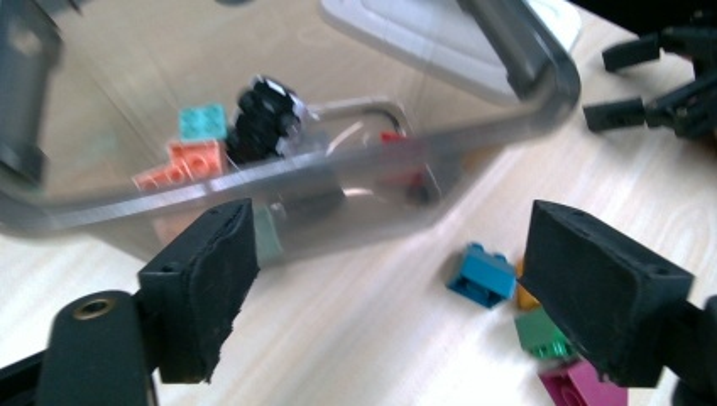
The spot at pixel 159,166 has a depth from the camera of 26.9 centimetres.
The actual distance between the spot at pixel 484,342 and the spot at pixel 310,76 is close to 25.3 centimetres.
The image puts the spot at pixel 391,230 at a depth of 25.6 centimetres.
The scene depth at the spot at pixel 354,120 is 30.3 centimetres.
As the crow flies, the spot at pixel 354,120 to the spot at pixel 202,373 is 25.5 centimetres.
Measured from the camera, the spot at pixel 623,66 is 34.2 centimetres away.
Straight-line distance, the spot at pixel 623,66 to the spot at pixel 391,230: 28.3 centimetres.
